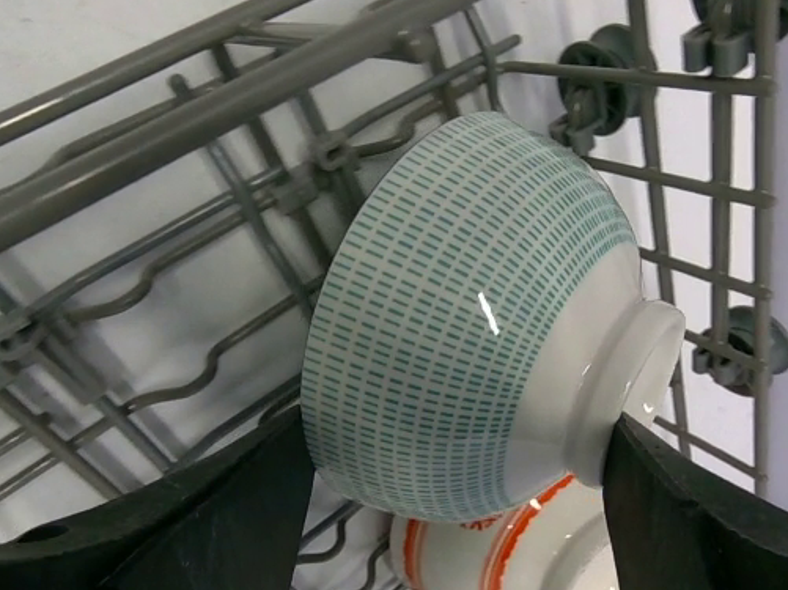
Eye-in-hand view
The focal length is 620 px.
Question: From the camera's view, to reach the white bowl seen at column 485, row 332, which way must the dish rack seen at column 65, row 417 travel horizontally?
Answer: right

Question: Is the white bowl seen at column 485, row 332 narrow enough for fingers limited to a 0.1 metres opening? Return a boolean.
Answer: True

